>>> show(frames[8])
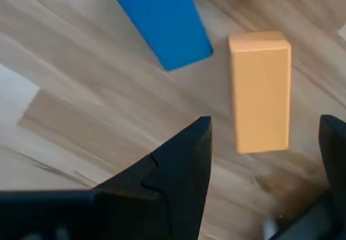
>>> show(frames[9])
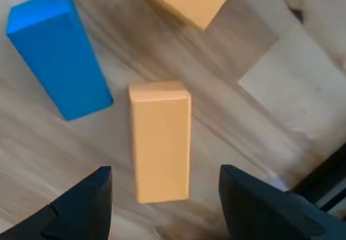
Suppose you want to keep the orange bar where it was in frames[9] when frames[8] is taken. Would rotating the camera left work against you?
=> yes
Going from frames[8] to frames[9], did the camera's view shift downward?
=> no
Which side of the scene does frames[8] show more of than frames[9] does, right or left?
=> left
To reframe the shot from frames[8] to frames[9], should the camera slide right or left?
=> right
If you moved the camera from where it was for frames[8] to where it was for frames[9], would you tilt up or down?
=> up
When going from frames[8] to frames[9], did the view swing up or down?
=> up
